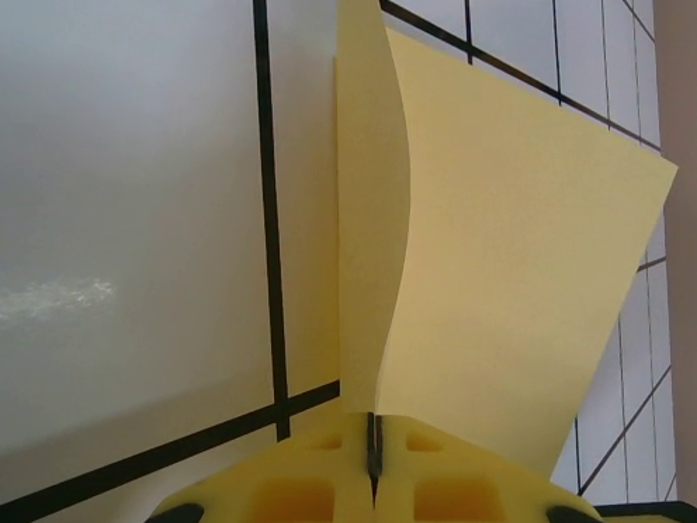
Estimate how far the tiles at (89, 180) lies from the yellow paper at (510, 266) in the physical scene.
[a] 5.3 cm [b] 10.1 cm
b
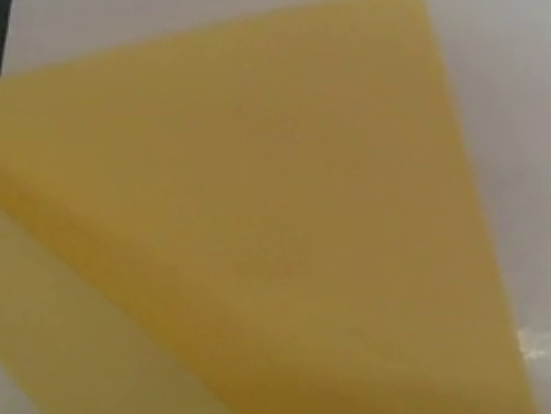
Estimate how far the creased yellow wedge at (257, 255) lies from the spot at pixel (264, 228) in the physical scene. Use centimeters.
0.4 cm
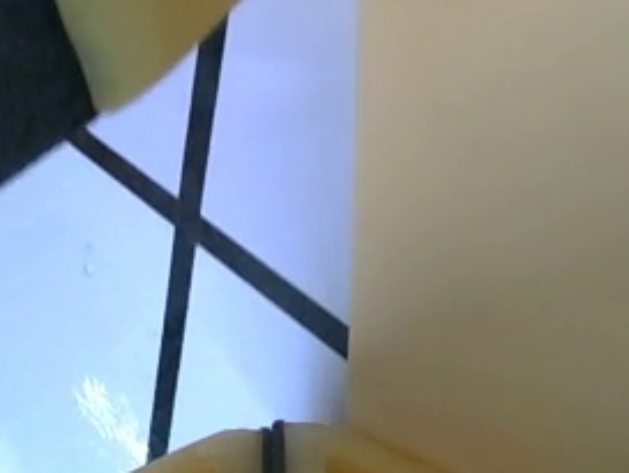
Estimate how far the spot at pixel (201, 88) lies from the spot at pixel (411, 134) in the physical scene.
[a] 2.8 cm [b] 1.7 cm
a
